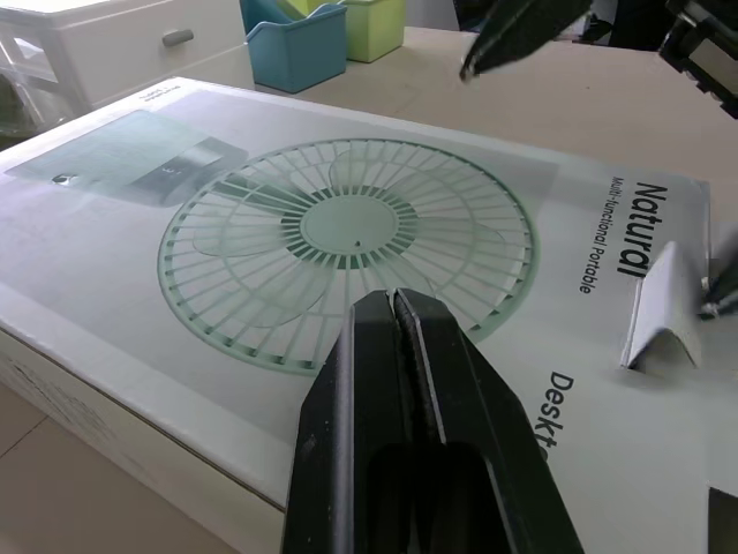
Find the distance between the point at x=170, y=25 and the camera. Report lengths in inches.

13.2 in

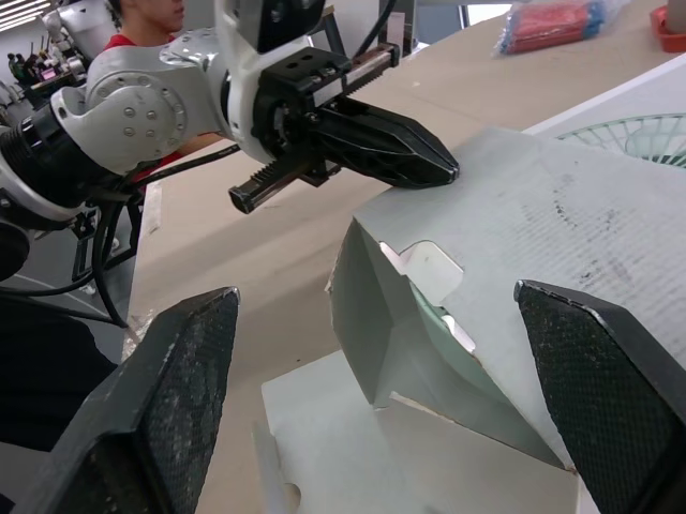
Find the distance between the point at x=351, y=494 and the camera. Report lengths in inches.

7.3 in

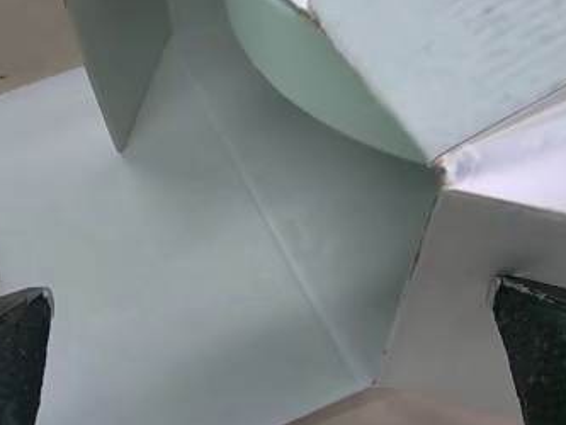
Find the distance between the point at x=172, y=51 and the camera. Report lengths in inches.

9.2 in

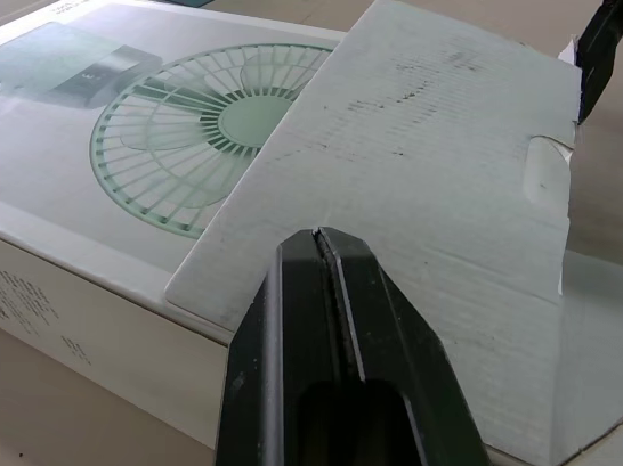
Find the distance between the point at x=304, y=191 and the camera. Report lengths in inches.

4.6 in

